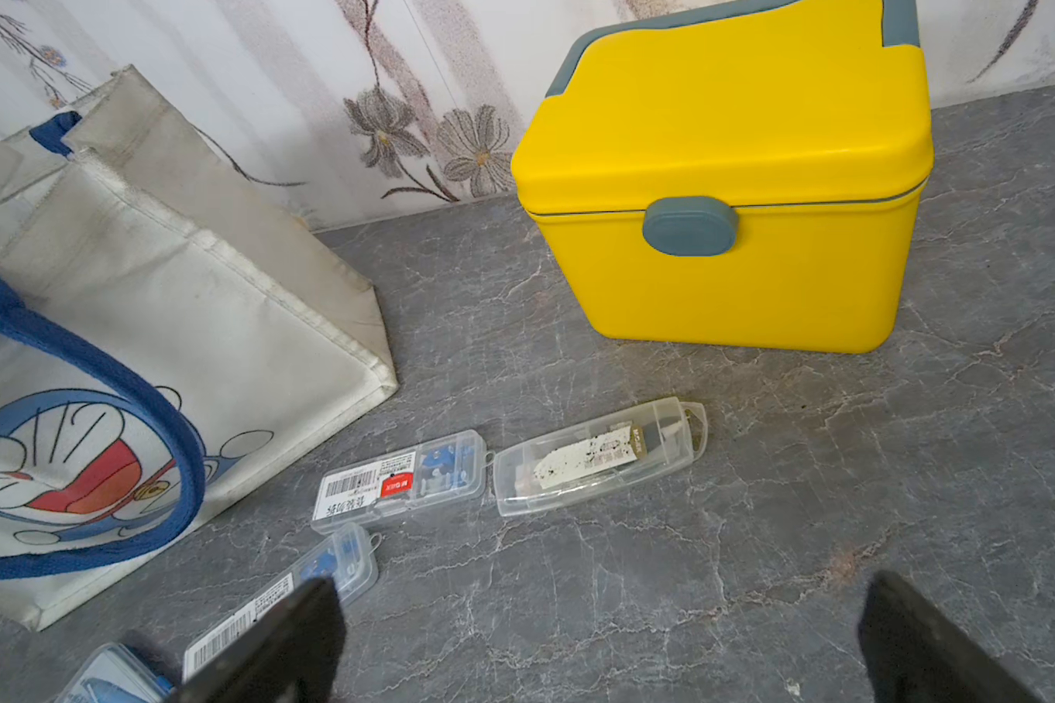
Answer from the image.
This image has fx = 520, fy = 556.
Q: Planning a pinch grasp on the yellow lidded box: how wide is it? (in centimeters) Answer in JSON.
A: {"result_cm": 19.6}
